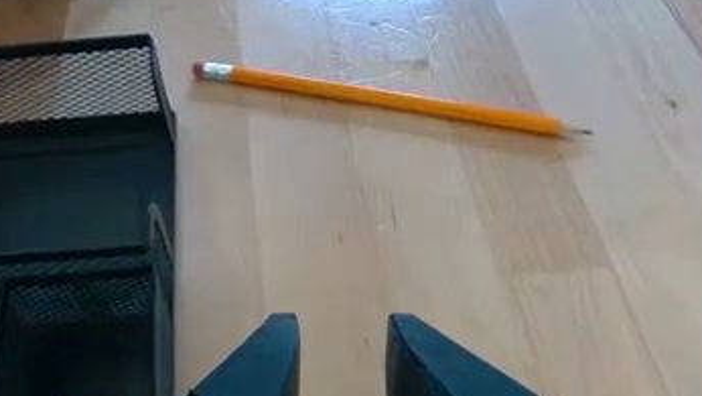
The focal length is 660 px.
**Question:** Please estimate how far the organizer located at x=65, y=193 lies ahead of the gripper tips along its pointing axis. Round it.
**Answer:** Approximately 18 centimeters

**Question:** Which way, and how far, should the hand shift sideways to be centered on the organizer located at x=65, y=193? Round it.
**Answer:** 10 centimeters left

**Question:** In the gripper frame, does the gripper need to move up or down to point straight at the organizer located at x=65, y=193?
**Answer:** Down

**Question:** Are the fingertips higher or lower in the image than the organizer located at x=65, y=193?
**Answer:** Lower

